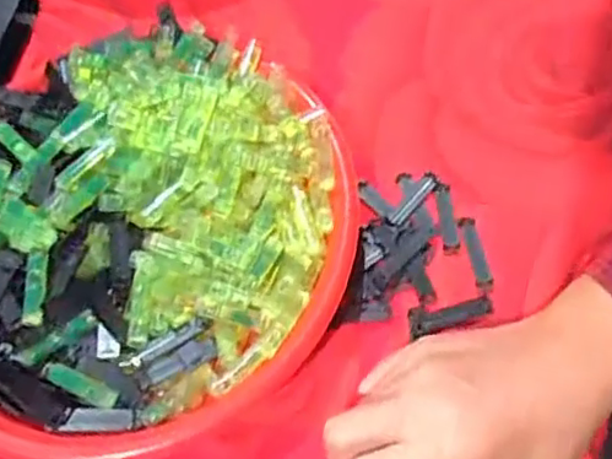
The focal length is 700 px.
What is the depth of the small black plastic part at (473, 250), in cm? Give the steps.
Edge pixels: (464, 218), (487, 290)
Physical size ≈ 4.3 cm
Apparent size = √((487 - 464)² + (290 - 218)²) = 76 px
Depth = focal length × physical size / apparent size = 700 × 4.3 / 76 = 39.6 cm
